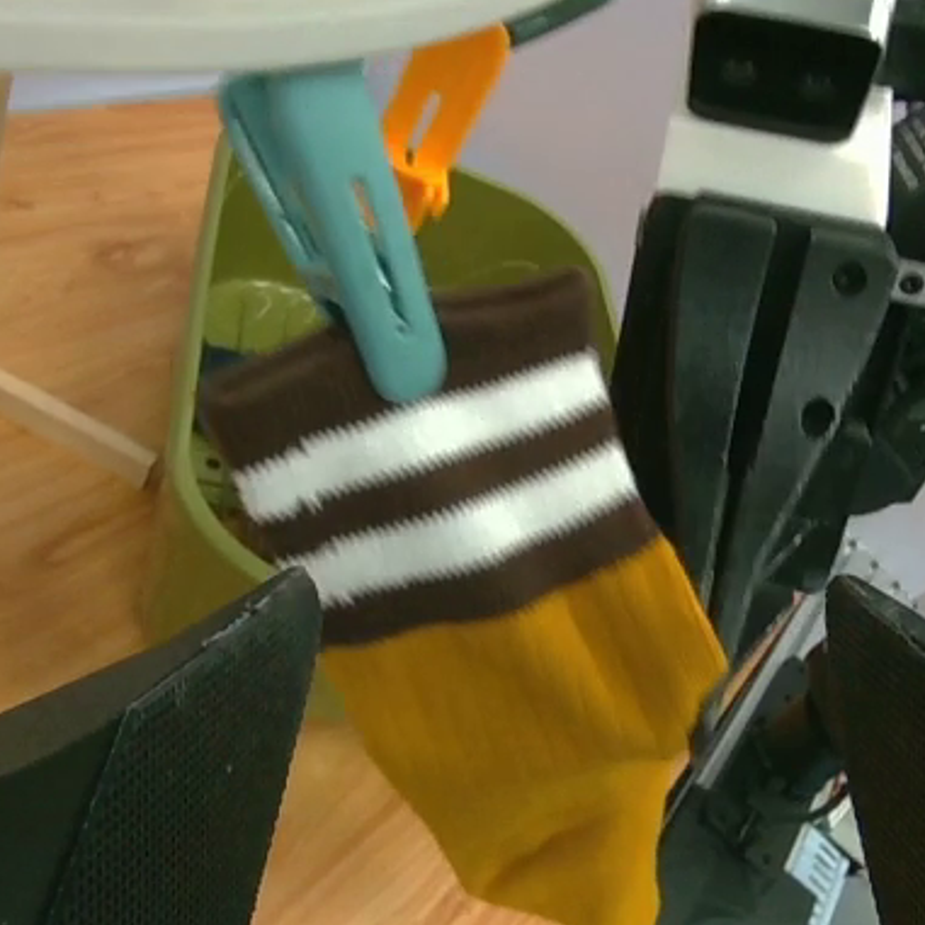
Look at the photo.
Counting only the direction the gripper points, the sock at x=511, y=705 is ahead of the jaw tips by 0.2 inches.
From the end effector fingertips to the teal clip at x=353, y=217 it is 2.6 inches.
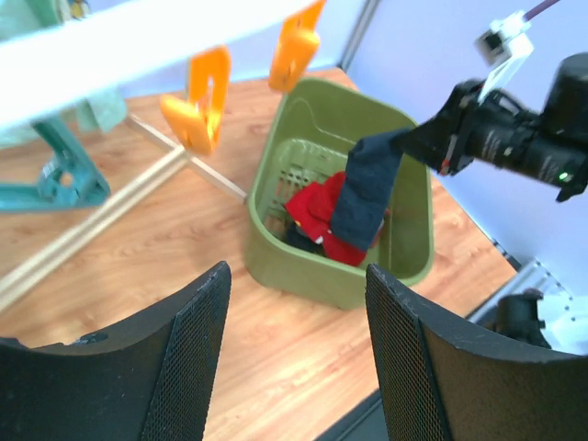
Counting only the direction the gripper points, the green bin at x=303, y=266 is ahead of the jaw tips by 7.2 inches.
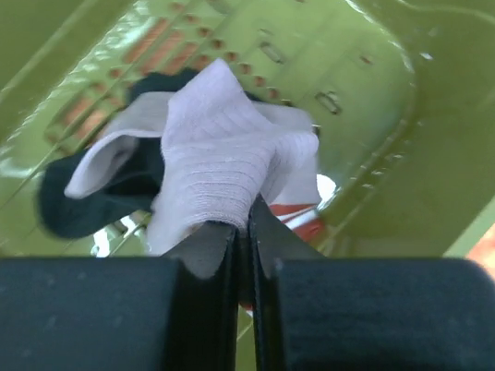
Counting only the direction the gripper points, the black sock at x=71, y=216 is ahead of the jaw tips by 2.3 inches.
